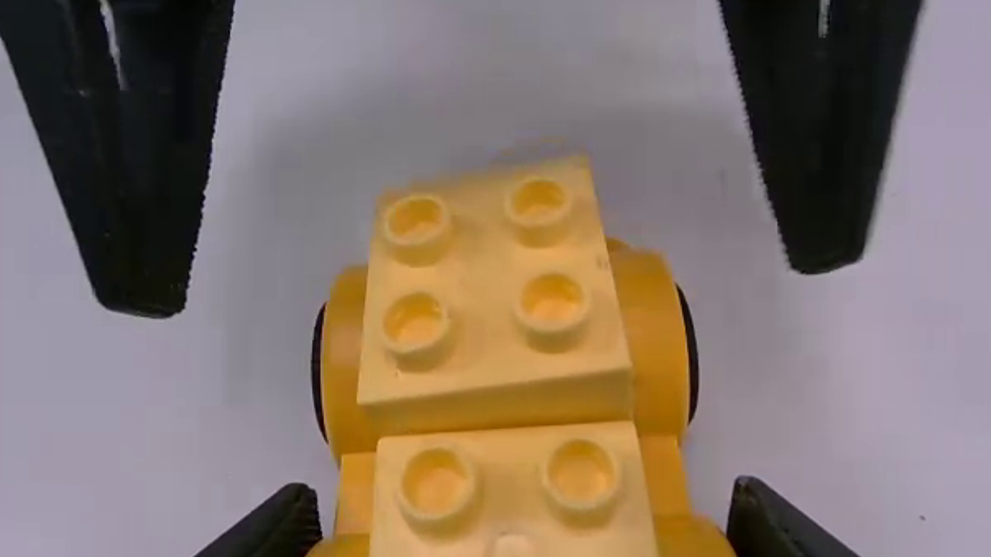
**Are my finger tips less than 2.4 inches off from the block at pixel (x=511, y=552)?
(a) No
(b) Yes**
(b) Yes

